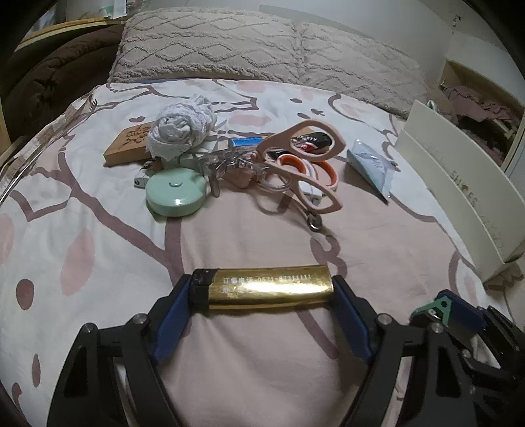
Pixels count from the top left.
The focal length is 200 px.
Would choosing the gold lighter @ (281,286) be an error if the request was for whichever of the gold lighter @ (281,286) and the wooden block @ (128,147) is further right in the image? no
Loading items starting from the right side of the image, is the wooden block @ (128,147) loaded before or after the gold lighter @ (281,286)? after
Cropping slivers off the image's lower edge, which object is lost sooner, the wooden block @ (128,147) or the gold lighter @ (281,286)? the gold lighter
